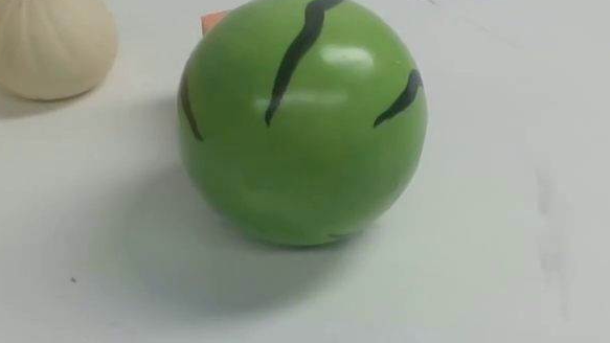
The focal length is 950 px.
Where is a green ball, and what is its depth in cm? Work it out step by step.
Position in the image: (300, 93)
Opposite edges: (179, 118), (426, 118)
Size in pixels = 426 - 179 = 247 px
True size ≈ 7.2 cm
Depth = focal length × true size / size in pixels = 950 × 7.2 / 247 = 27.7 cm
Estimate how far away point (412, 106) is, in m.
0.272
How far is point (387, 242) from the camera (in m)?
0.304
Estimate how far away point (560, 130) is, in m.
0.342
